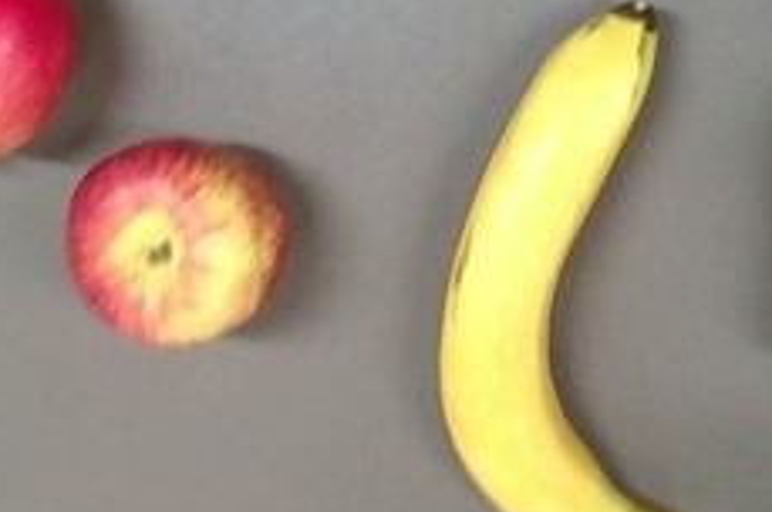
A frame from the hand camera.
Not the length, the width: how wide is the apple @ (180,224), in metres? 0.075 m
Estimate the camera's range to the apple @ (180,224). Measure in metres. 0.436 m
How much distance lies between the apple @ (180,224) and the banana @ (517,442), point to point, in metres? 0.138 m
